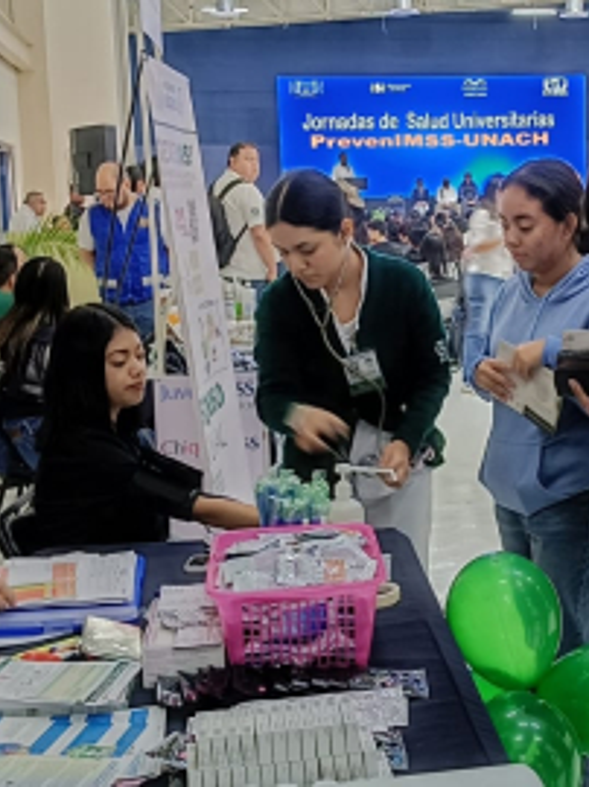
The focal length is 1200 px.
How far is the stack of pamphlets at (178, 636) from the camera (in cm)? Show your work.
Endpoints: (174, 585), (174, 675)
Real size ~ 12.8 cm
Size in the image = 675 - 585 = 90 px
Distance = focal length * real size / size in the image = 1200 * 12.8 / 90 = 170.7 cm
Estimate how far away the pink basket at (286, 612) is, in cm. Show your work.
Endpoints: (204, 581), (387, 581)
Real size ~ 25.5 cm
Size in the image = 387 - 204 = 183 px
Distance = focal length * real size / size in the image = 1200 * 25.5 / 183 = 167.2 cm
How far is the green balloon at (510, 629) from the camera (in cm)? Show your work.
Endpoints: (503, 551), (503, 689)
Real size ~ 24.0 cm
Size in the image = 689 - 551 = 138 px
Distance = focal length * real size / size in the image = 1200 * 24.0 / 138 = 208.7 cm
